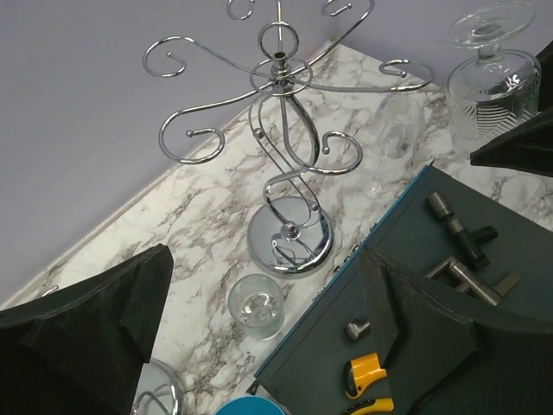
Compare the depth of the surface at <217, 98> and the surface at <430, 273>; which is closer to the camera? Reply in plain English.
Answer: The surface at <430, 273> is nearer the lens.
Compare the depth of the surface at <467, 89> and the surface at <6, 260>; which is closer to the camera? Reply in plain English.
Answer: The surface at <467, 89> is nearer the lens.
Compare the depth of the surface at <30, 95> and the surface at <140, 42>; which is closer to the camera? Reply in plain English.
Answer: The surface at <30, 95> is nearer the lens.
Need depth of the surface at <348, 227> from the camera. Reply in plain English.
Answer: 0.58m from the camera.
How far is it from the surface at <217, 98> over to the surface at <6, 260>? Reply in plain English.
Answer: It's about 0.46m.
